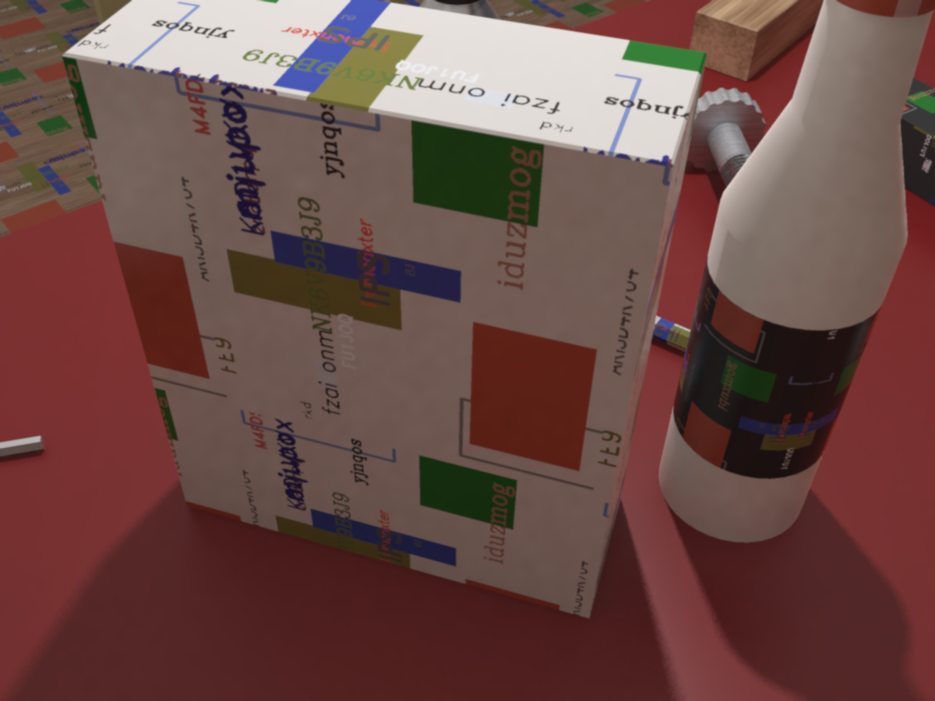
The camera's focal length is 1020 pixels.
Depth-wise, of point (618, 9) and point (153, 192), the nearer is point (153, 192).
Depth-wise, of the box located at (393, 269) and point (823, 442), the nearer is the box located at (393, 269).
Depth-wise, of point (562, 366) and point (777, 389), the nearer is point (562, 366).
Depth-wise, of point (103, 239) and point (727, 275), the nearer is point (727, 275).
distance from point (153, 192) to the box located at (393, 269) is roughly 7.6 centimetres
distance from point (103, 239) to point (618, 9) is roughly 197.7 centimetres
